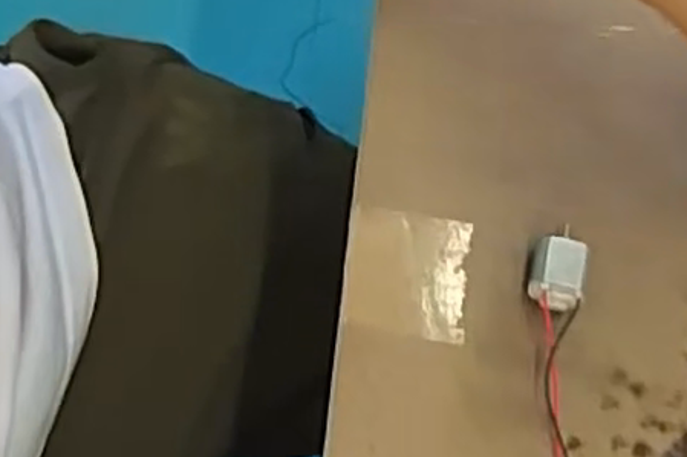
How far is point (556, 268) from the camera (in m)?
0.36
